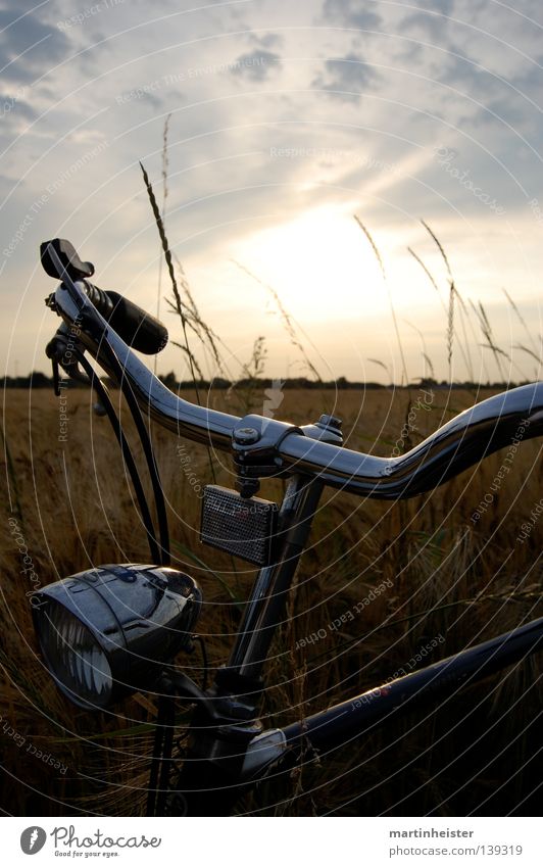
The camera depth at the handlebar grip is 912 mm.
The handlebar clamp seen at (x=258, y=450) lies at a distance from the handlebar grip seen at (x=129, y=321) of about 169 mm.
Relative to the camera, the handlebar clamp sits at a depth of 819 mm.
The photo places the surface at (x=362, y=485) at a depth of 798 mm.
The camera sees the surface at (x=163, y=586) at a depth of 835 mm.
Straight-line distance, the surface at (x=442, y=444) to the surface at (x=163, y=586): 222 mm.
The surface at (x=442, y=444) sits 776 mm from the camera.
